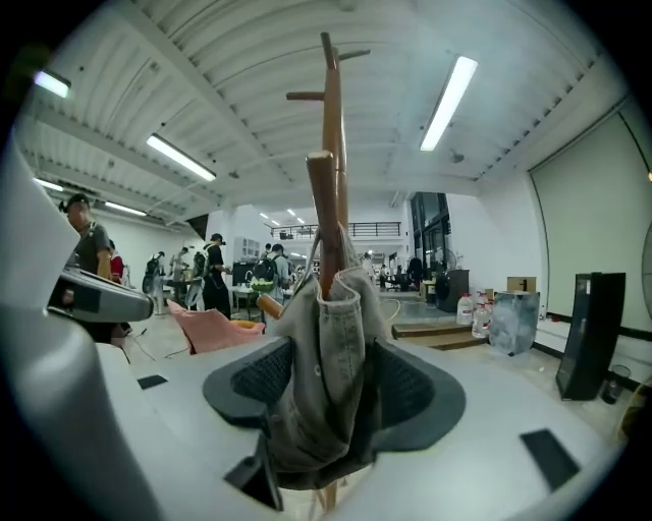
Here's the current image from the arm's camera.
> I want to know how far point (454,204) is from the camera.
348.0 cm
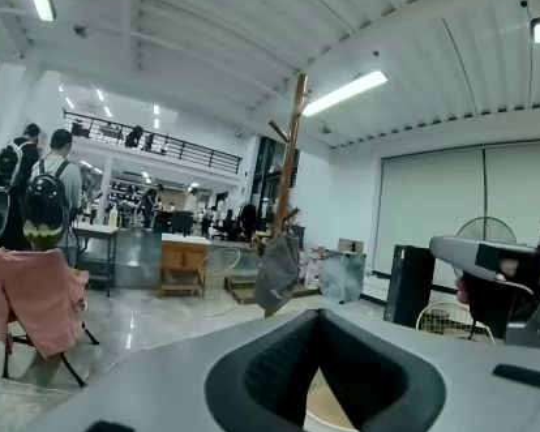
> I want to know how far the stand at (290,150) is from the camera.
72.5 cm
